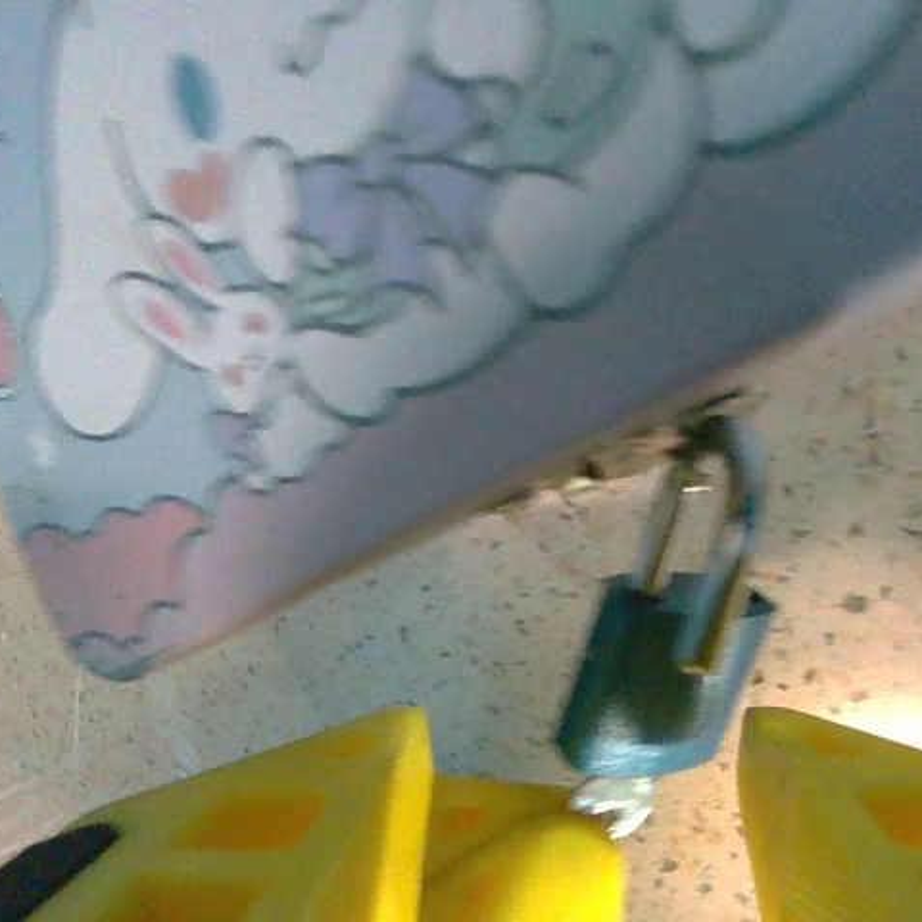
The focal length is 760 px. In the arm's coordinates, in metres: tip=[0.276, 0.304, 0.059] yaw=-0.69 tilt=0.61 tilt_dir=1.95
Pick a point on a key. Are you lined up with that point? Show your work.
Key: pixel (619, 809)
Spot straight below the gripper: (584, 748)
Error right in the image: about 0.001 m
Error up in the image: about -0.012 m
Image right, in the arm's axes = (cos(yaw), sin(yaw)) = (cos(-0.69), sin(-0.69)) = (0.771, -0.637)
Image up, in the arm's axes = (-sin(yaw), cos(yaw)) = (0.637, 0.771)
Move = error right * image right + error up * image up = 0.001 * (0.771, -0.637) + (-0.012) * (0.637, 0.771) = (-0.007, -0.010) m
Target = tip + move = (0.276, 0.304) + (-0.007, -0.010) = (0.269, 0.294) m
Length of the move = sqrt((-0.007)^2 + (-0.010)^2) = 0.012 m
Lined up (within 0.02 m)? 0.012 < 0.02, so yes
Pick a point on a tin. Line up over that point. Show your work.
Tin: pixel (438, 252)
Spot straight below the gripper: (584, 748)
Error right in the image: about 0.005 m, ignoring height (the point only appears left of the landing spot because of the viewpoint)
Error up in the image: about 0.057 m
Image right, in the arm's axes = (cos(yaw), sin(yaw)) = (cos(-0.69), sin(-0.69)) = (0.771, -0.637)
Image up, in the arm's axes = (-sin(yaw), cos(yaw)) = (0.637, 0.771)
Move = error right * image right + error up * image up = 0.005 * (0.771, -0.637) + 0.057 * (0.637, 0.771) = (0.040, 0.041) m
Target = tip + move = (0.276, 0.304) + (0.040, 0.041) = (0.316, 0.345) m
Length of the move = sqrt(0.040^2 + 0.041^2) = 0.057 m
Lined up before moving (within 0.02 m)? 0.057 >= 0.02, so no
